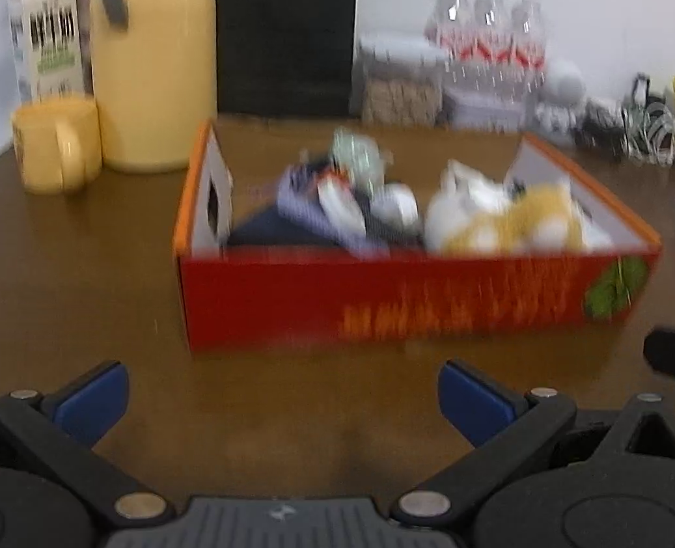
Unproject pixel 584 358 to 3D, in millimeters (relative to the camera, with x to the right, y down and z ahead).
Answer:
(170, 59, 301)

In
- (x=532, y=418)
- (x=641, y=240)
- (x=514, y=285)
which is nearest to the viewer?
(x=532, y=418)

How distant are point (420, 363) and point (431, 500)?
0.741ft

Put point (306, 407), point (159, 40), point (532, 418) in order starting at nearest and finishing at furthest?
point (532, 418), point (306, 407), point (159, 40)

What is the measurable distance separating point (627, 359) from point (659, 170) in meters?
0.559

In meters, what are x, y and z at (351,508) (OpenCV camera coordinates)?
(0.003, 0.032, 0.061)

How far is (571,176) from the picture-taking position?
1.320 feet

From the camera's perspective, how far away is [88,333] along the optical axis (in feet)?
0.905

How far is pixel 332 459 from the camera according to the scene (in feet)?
0.743

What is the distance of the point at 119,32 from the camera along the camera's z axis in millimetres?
391

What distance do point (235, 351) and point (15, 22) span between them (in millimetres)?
489

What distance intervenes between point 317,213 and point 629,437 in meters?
0.237

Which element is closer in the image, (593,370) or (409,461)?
(409,461)

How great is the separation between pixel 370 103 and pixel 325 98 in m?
0.059

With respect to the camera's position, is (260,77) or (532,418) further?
(260,77)

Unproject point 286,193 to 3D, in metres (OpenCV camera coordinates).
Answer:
(-0.033, -0.053, 0.316)

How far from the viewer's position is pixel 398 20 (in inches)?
25.82

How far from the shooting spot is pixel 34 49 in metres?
0.442

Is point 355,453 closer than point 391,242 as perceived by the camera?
Yes

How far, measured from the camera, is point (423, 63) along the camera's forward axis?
0.561 meters

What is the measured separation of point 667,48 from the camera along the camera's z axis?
0.701 m

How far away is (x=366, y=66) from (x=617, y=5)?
51.3cm

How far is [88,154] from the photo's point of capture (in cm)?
43.9
